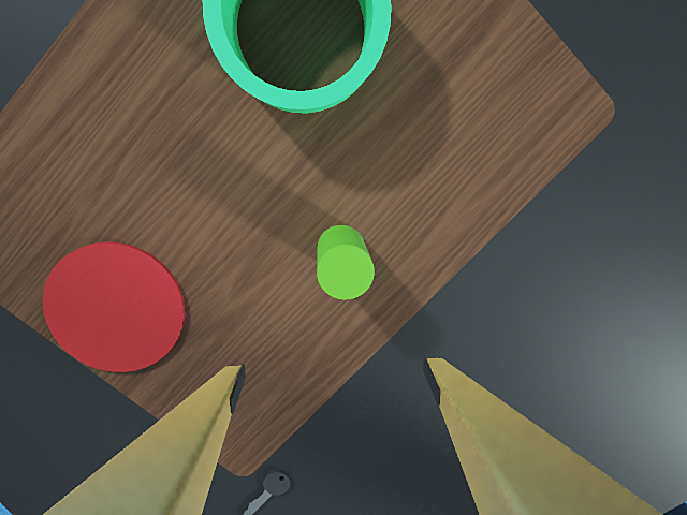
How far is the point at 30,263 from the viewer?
31.4 cm

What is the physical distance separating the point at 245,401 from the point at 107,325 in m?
0.11

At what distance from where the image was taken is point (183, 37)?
0.28 metres

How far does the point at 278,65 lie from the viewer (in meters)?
0.29

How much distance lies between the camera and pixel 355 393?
1.149 feet

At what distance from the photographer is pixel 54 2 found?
0.910 ft

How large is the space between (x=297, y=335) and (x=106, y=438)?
0.16 meters

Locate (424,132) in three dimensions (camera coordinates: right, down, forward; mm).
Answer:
(52, -80, 306)

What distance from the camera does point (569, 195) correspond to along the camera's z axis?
32.1cm

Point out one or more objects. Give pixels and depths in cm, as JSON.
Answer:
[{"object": "cylinder", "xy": [344, 263], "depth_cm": 26.5}, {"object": "key", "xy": [271, 488], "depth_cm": 36.3}, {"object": "coaster", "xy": [114, 307], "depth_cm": 32.0}]

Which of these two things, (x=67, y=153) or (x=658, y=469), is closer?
(x=67, y=153)

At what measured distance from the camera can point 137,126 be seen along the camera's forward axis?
0.30 metres

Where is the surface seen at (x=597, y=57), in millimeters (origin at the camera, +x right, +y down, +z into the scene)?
(158, -125, 300)

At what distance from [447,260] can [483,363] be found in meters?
0.08

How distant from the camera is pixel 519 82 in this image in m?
0.30

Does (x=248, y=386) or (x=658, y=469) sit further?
(x=658, y=469)

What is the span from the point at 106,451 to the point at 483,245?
309mm

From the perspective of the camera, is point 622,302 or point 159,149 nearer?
point 159,149
